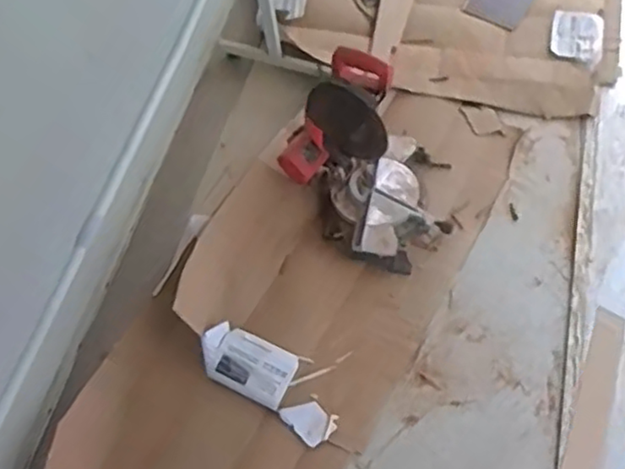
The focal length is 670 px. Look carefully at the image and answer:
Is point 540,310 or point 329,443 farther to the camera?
point 540,310

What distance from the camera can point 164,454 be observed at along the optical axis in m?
1.54

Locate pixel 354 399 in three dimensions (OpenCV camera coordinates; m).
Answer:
(0.105, 0.413, 1.619)

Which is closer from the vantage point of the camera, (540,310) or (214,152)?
(540,310)

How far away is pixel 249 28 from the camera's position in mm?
2313

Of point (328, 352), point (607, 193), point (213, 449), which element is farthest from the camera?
point (607, 193)

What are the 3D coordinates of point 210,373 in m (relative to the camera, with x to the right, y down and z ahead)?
(-0.249, 0.345, 1.612)

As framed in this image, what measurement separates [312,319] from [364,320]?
14.0 centimetres

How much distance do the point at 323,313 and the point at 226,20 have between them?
1.07 meters

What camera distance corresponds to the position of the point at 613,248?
1.81 m

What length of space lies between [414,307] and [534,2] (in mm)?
1155

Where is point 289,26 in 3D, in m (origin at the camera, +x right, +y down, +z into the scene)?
(-0.071, -0.660, 2.294)

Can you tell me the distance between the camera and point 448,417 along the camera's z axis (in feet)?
5.19

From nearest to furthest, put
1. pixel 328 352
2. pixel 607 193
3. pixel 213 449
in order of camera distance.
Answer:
pixel 213 449, pixel 328 352, pixel 607 193

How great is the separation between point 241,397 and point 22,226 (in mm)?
642

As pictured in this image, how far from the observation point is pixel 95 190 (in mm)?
1332

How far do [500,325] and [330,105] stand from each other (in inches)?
28.80

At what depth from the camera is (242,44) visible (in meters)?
2.23

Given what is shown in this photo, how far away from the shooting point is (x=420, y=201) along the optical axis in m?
1.88

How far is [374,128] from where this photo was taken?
1751mm

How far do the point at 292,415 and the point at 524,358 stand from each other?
0.61m

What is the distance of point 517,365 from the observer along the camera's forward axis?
165.4cm
